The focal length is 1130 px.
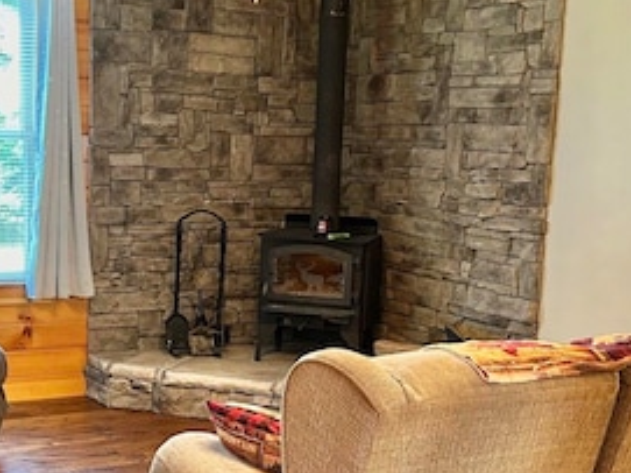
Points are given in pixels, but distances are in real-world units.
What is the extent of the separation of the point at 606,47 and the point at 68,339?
3027 millimetres

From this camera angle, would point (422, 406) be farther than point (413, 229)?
No

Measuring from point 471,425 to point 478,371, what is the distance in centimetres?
11

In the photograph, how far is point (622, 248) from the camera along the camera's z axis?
4.99 metres

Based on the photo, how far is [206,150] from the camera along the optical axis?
20.3 feet

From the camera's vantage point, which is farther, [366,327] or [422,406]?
[366,327]

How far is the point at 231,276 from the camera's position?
6351 millimetres

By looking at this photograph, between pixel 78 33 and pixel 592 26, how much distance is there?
2503 millimetres

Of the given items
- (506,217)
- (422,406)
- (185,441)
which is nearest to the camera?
(422,406)

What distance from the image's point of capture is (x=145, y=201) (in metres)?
6.03

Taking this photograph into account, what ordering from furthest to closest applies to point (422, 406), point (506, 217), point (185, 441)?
point (506, 217)
point (185, 441)
point (422, 406)

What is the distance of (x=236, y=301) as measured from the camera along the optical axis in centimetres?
638

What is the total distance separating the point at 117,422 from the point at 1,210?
1231 millimetres

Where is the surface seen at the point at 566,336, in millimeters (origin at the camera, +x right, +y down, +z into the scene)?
(1163, 469, 5274)

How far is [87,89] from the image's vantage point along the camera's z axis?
19.0 feet

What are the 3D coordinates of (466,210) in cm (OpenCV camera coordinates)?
(76, -12, 580)

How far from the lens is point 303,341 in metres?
6.23

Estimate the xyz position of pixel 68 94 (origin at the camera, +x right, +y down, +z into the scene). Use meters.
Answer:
(-1.24, -0.71, 5.65)

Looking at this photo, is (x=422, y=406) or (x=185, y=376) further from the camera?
(x=185, y=376)

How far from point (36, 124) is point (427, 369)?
12.4 feet

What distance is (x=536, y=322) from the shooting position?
17.7 ft

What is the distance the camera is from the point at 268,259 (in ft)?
19.7

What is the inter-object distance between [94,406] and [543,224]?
2.43m
